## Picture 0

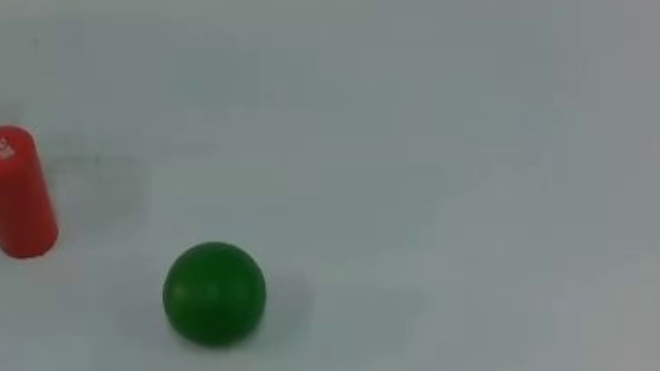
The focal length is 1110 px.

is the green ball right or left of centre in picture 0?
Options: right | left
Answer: left
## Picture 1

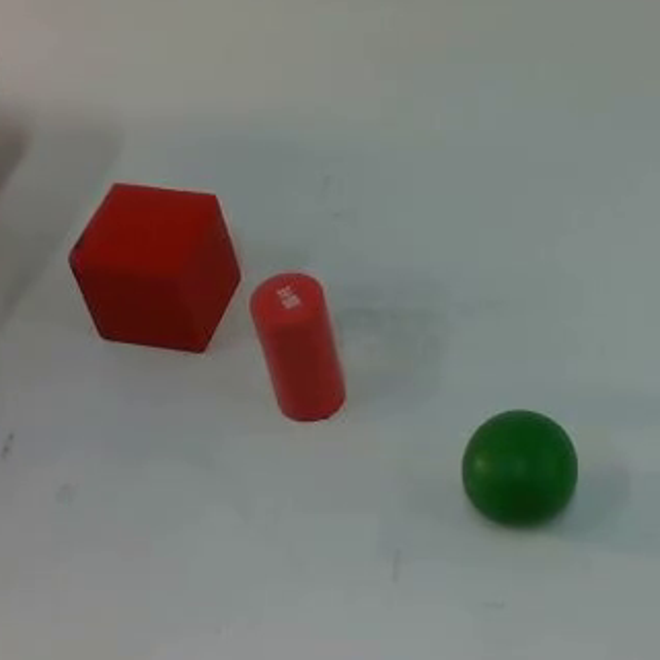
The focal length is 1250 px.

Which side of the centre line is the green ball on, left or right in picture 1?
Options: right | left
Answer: right
